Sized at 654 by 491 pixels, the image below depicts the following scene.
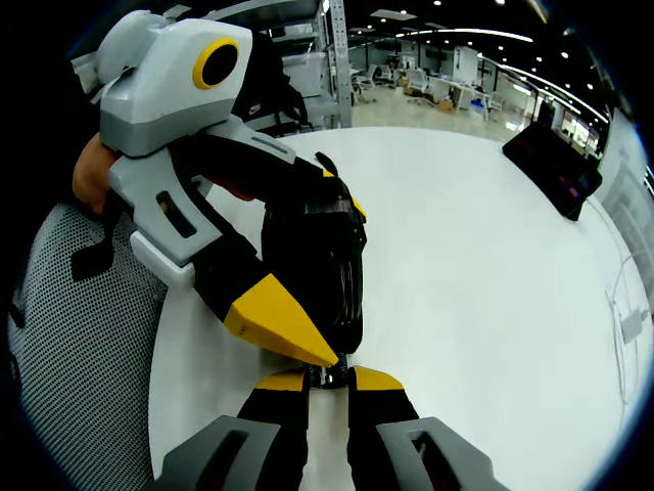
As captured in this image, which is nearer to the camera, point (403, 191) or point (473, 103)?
point (403, 191)

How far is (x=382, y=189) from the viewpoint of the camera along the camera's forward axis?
237 millimetres

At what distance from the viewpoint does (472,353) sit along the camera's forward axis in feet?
0.384

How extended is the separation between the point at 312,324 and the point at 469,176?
303 millimetres

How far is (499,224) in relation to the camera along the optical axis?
0.605 feet

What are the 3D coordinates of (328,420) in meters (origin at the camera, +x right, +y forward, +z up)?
(-0.001, 0.106, -0.099)

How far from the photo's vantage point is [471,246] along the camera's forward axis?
17.2cm

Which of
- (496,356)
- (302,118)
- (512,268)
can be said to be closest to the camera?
(496,356)

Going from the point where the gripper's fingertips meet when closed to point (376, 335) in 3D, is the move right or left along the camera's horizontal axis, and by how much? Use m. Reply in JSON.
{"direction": "right", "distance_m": 0.028}

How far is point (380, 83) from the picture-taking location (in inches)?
135.73

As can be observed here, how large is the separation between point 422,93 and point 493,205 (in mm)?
4360

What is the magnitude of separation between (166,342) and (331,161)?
304 millimetres

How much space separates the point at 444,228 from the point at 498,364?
134mm

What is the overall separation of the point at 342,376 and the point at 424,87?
4.551 meters

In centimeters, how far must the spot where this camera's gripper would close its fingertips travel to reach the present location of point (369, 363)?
2.2

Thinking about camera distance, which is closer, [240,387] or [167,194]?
[167,194]

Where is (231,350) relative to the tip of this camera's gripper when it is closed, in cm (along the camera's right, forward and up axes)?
(-7.5, 1.1, -0.4)

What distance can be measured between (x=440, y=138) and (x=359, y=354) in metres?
0.424

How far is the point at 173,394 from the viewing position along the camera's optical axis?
111 mm

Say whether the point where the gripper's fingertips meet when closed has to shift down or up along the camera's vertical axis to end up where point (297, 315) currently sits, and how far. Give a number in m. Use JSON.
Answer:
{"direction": "up", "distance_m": 0.040}

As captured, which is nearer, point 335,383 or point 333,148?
point 335,383

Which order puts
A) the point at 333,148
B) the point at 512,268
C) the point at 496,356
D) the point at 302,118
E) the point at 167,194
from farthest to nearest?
the point at 302,118 → the point at 333,148 → the point at 512,268 → the point at 496,356 → the point at 167,194

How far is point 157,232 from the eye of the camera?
6.2cm

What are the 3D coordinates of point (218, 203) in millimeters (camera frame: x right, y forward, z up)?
(-151, 259, 77)

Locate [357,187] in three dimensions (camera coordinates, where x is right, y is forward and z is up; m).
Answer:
(0.033, 0.246, 0.086)

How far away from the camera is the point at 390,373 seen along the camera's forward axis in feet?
0.394

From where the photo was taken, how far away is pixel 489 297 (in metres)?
0.139
